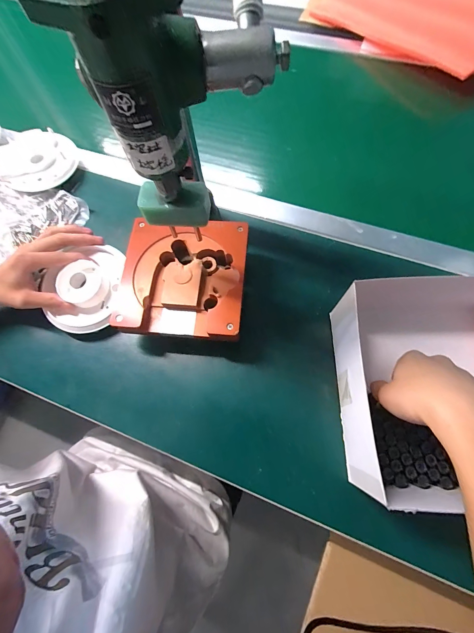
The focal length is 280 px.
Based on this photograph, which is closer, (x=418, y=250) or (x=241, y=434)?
(x=241, y=434)

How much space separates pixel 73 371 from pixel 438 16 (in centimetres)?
98.9

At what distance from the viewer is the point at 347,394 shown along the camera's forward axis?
0.300 m

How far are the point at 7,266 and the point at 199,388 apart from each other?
0.293 metres

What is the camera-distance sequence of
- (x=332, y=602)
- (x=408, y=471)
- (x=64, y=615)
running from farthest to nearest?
(x=332, y=602), (x=408, y=471), (x=64, y=615)

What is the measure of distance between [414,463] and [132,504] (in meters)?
0.328

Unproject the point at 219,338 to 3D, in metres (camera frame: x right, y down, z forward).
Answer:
(-0.021, 0.026, 0.331)

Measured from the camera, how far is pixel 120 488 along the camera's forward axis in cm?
38.4

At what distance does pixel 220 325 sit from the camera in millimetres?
320

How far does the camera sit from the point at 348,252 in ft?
1.330

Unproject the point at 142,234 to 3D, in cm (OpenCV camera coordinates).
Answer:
(-12.2, -10.5, 36.4)

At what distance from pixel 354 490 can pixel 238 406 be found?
0.500ft

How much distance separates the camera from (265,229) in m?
0.429

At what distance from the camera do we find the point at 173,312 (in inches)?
13.58

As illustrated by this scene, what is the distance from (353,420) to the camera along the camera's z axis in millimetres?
323

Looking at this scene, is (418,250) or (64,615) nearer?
(64,615)

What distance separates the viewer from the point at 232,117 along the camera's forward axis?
60.9 cm

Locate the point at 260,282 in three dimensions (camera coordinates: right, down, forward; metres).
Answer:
(0.033, -0.049, 0.406)

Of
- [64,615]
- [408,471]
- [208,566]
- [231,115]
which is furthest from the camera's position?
[231,115]

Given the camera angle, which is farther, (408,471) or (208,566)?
(208,566)

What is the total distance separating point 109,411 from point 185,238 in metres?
0.239

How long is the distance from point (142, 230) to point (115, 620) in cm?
37.0

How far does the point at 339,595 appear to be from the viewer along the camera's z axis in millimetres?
364
